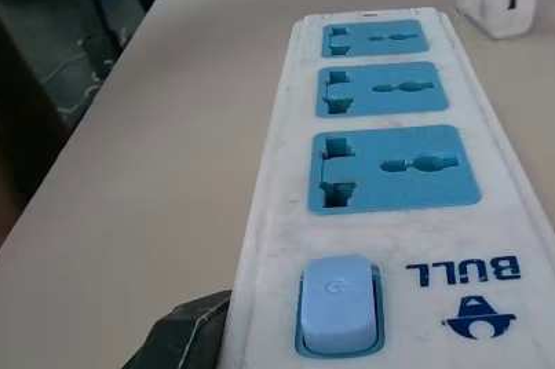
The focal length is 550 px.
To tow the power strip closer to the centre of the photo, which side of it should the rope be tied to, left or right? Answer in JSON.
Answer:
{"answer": "left"}
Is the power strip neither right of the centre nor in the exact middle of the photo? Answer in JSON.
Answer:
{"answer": "no"}
